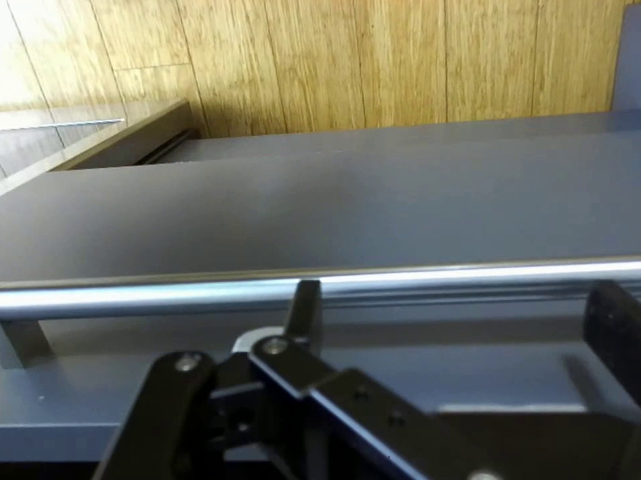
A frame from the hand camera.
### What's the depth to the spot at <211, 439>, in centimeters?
11.3

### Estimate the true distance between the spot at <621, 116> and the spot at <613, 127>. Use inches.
2.5

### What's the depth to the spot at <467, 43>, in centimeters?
74.9

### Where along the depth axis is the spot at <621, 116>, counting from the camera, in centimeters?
66.4

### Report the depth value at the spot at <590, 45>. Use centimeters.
72.5

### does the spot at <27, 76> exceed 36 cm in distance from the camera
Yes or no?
Yes.

